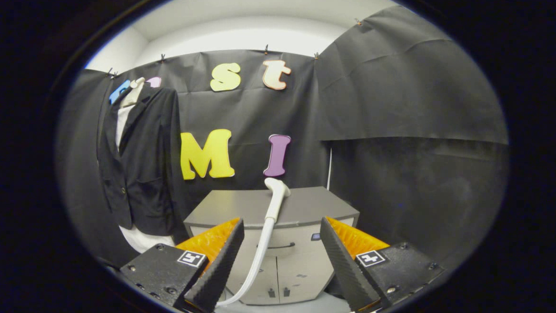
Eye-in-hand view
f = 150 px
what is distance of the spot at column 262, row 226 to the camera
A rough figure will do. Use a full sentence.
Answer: Along the camera's viewing axis, the spot at column 262, row 226 is 36 centimetres out.
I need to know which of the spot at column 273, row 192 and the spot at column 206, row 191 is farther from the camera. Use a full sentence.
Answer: Seen from the camera, of the spot at column 273, row 192 and the spot at column 206, row 191 the further one is the spot at column 206, row 191.
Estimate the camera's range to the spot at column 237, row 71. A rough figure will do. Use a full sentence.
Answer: From the lens, the spot at column 237, row 71 is about 84 centimetres away.
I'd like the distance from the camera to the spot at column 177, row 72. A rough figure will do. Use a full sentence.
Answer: Judging by eye, the spot at column 177, row 72 is 76 centimetres from the camera.
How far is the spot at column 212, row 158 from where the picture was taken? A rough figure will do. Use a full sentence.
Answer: The picture puts the spot at column 212, row 158 at a depth of 83 centimetres.
